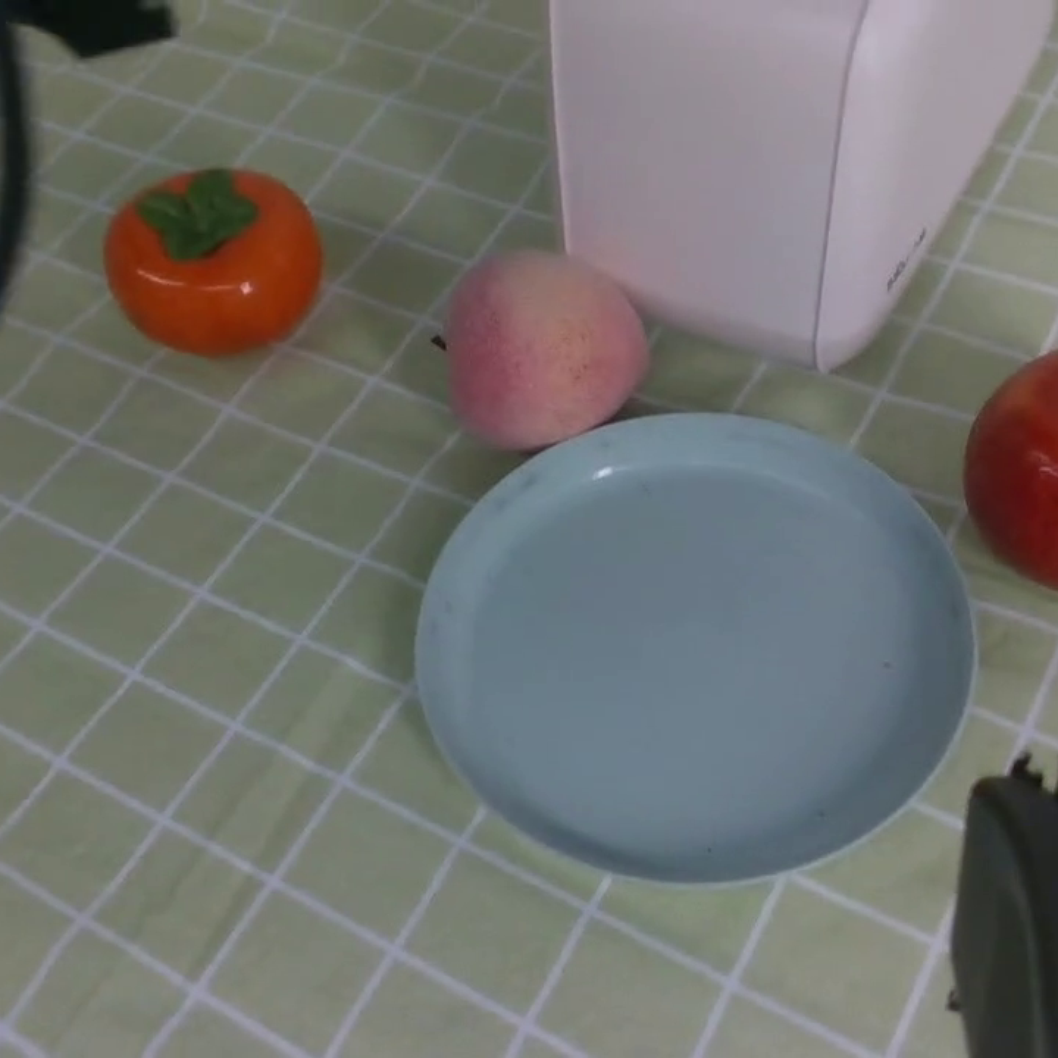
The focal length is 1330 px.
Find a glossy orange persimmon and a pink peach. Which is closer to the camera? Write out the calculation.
Glossy orange persimmon: at (215, 247), depth ≈ 54.4 cm
Pink peach: at (548, 347), depth ≈ 47.4 cm
Depths: 47.4 < 54.4
Closer to the camera: pink peach
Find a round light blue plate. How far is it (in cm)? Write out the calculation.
Pixel: (698, 634)
Opposite edges: (418, 649), (974, 649)
Size in pixels = 974 − 418 = 556 px
Physical size ≈ 18.6 cm
Distance = focal length × physical size / size in pixels = 1330 × 18.6 / 556 = 44.5 cm
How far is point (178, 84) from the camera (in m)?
0.72
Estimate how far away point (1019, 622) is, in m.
0.46
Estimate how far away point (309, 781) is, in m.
0.46
